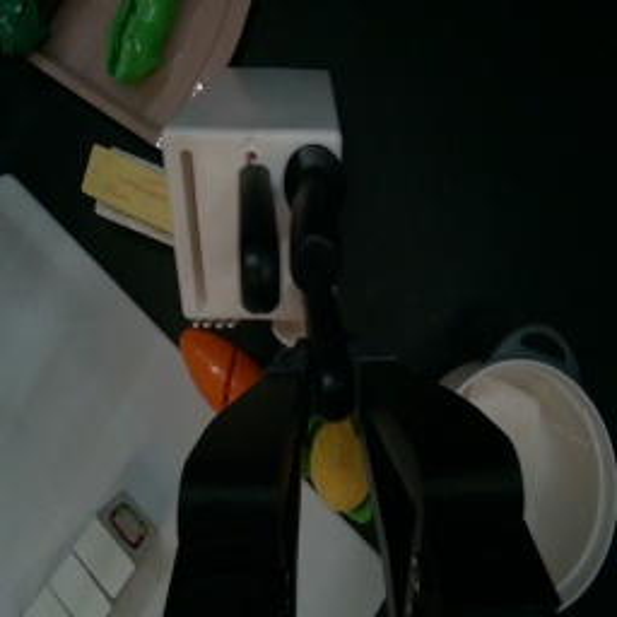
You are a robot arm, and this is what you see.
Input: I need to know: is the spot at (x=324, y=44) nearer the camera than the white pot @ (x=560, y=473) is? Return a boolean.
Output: false
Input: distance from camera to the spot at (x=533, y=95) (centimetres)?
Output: About 28 centimetres.
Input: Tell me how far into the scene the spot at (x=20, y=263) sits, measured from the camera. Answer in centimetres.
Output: The spot at (x=20, y=263) sits about 28 centimetres away.
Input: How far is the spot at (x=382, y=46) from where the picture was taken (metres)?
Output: 0.29 metres or so.
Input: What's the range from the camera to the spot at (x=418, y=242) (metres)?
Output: It's 0.28 metres away.
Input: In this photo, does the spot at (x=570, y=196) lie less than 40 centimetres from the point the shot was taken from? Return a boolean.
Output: true
